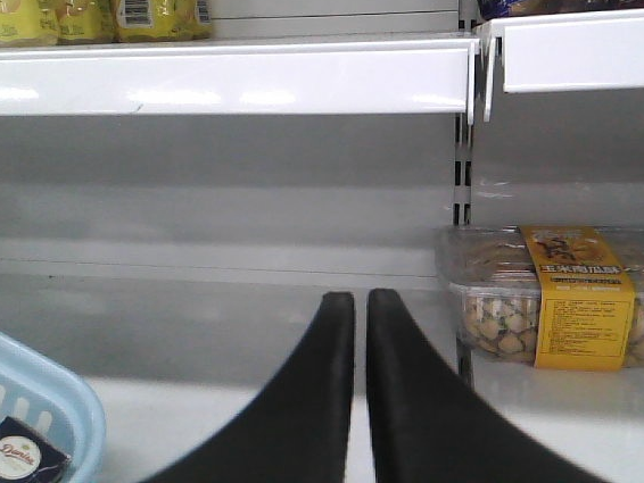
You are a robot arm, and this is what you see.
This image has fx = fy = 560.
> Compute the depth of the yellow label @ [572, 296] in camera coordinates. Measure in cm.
46.7 centimeters
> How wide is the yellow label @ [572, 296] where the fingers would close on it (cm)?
7.3 centimeters
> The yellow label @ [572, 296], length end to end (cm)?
14.6 centimeters
